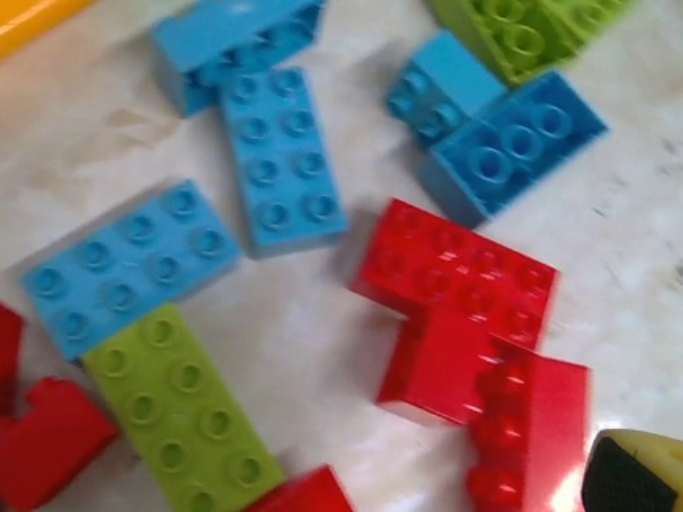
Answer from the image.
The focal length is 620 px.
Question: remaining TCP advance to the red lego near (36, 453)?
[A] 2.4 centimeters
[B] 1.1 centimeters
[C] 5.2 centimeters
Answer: C

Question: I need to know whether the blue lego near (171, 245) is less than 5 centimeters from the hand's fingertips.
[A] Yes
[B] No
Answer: B

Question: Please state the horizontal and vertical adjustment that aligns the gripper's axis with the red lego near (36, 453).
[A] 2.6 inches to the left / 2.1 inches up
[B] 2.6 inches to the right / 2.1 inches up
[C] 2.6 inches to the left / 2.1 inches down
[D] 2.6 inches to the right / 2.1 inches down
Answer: C

